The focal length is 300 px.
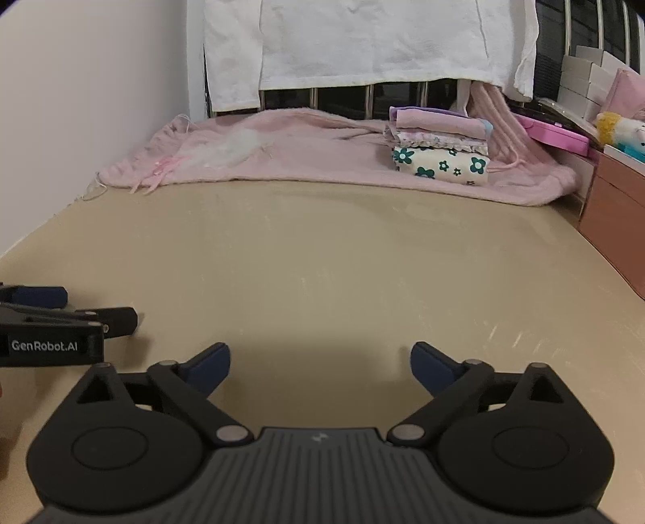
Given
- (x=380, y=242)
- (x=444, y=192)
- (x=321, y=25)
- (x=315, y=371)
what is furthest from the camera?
(x=321, y=25)

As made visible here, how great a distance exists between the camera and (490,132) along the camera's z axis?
1.173ft

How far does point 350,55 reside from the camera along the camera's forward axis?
51.9 cm

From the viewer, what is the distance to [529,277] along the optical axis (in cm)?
24.1

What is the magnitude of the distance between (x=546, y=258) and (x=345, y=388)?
276 millimetres

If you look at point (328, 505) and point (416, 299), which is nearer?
point (328, 505)

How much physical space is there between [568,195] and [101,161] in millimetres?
937

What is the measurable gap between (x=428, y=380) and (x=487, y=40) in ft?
2.224

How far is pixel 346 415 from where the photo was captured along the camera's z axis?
0.465 ft

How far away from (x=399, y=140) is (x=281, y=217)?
22.4 centimetres

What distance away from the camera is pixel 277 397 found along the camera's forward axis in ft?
0.493

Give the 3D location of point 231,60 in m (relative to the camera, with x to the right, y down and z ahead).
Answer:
(-0.201, -0.472, 0.522)

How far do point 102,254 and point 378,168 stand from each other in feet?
1.327

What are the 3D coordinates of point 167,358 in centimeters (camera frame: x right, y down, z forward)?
(-9.8, 5.3, 16.6)

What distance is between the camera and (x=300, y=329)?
19.2cm

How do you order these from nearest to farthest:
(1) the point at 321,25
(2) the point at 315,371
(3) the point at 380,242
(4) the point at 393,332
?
(2) the point at 315,371, (4) the point at 393,332, (3) the point at 380,242, (1) the point at 321,25

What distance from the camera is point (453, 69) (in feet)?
1.489

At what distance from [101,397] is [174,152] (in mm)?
602

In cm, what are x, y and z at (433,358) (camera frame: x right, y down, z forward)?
(4.6, 3.5, 11.5)

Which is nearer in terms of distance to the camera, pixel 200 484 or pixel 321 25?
pixel 200 484

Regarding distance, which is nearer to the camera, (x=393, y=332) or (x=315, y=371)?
(x=315, y=371)

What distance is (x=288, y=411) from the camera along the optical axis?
143 millimetres

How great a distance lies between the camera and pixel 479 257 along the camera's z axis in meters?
0.265
